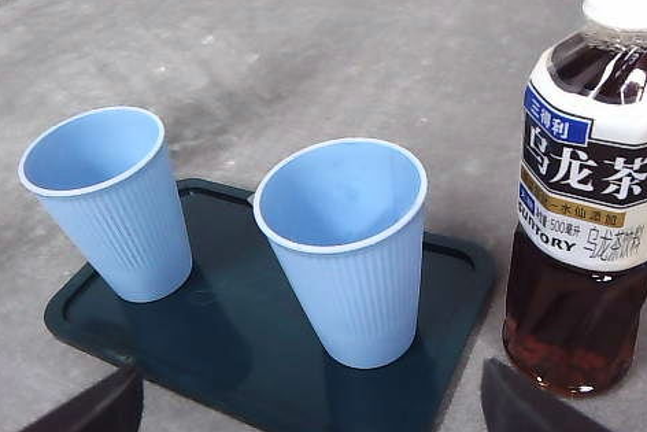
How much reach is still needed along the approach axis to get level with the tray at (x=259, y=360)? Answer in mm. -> The tray at (x=259, y=360): 206 mm.
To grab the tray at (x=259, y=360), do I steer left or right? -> For the tray at (x=259, y=360), it's left.
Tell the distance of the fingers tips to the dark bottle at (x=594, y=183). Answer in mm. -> Estimated at 147 mm.
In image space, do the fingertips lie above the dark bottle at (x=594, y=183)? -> No.
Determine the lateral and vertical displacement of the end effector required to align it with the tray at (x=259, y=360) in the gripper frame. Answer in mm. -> Move 31 mm left and 128 mm down.
